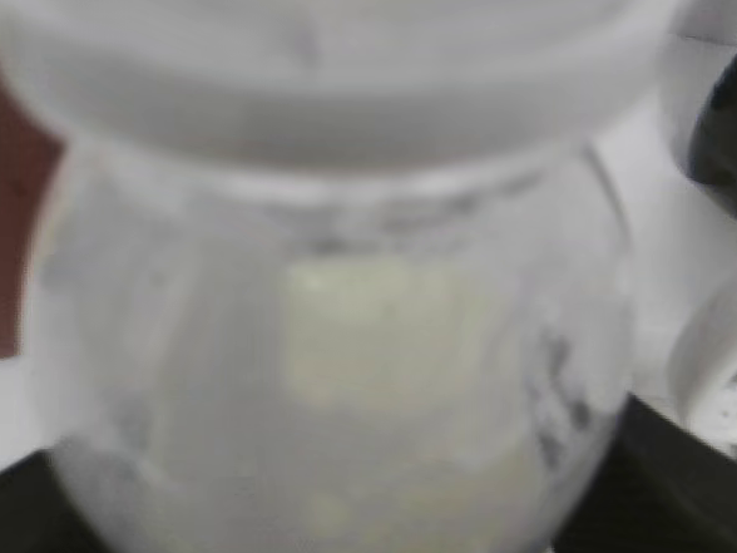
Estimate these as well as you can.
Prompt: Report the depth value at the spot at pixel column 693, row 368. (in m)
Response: ~0.118 metres

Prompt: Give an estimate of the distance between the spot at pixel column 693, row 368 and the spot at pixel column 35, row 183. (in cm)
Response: ~14.0 centimetres

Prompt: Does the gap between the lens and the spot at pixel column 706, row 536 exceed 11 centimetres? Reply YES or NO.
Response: NO

